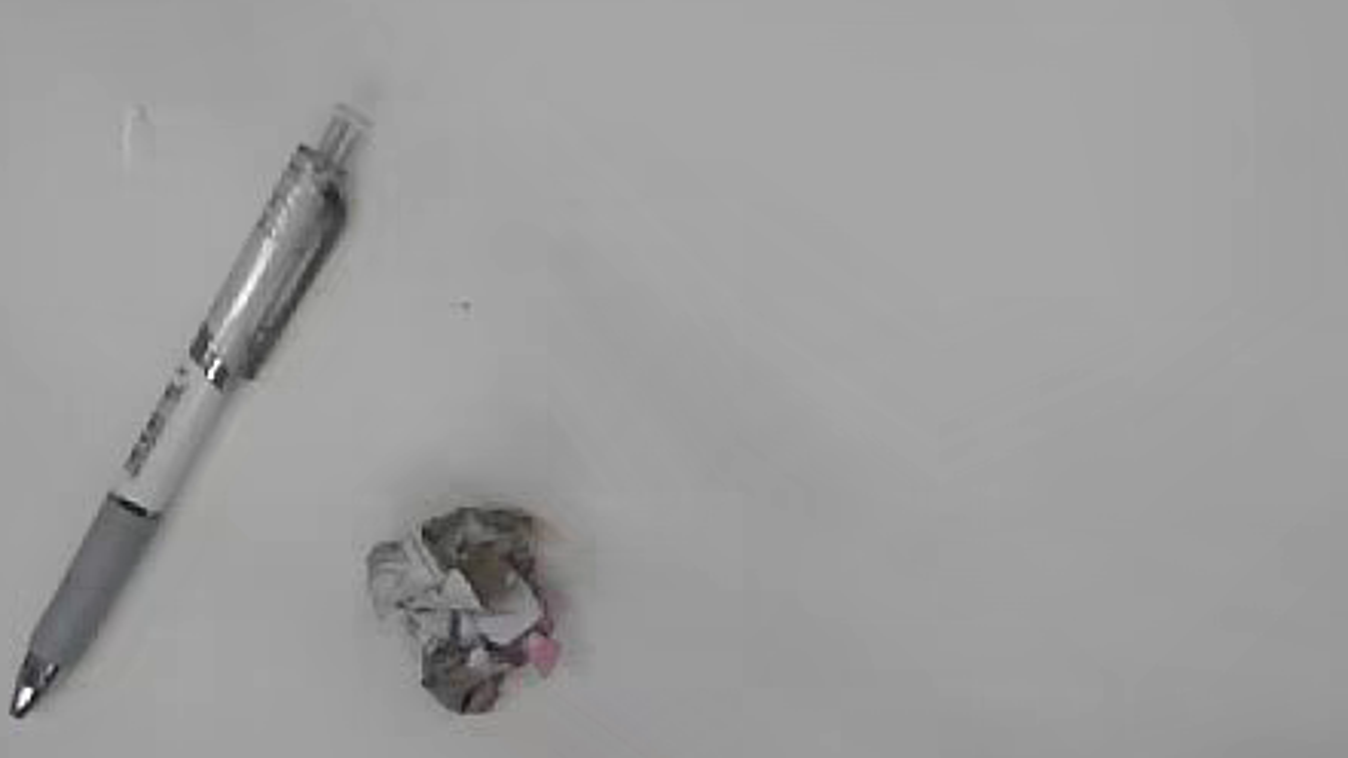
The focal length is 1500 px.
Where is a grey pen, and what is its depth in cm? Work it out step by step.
Location: (291, 239)
Edge pixels: (35, 704), (358, 118)
Span in pixels = sqrt((358 - 35)^2 + (704 - 118)^2) = 669 px
True span ≈ 14.5 cm
Distance from the camera = focal length * true span / span in pixels = 1500 * 14.5 / 669 = 32.5 cm
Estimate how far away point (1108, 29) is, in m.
0.301
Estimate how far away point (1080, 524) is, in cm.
31.2
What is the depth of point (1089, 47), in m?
0.302
